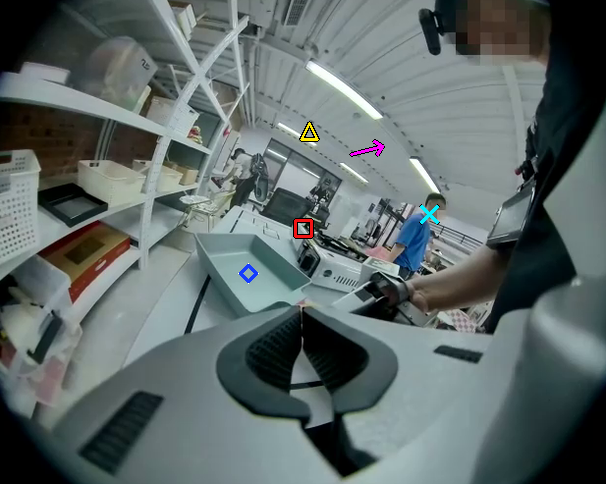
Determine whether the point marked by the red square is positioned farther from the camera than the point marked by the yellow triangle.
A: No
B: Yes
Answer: A
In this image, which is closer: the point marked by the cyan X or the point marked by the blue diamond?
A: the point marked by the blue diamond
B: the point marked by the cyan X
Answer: A
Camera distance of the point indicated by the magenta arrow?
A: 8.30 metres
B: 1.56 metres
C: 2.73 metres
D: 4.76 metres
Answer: C
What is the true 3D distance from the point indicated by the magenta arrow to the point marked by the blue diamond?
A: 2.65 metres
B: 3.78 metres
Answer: B
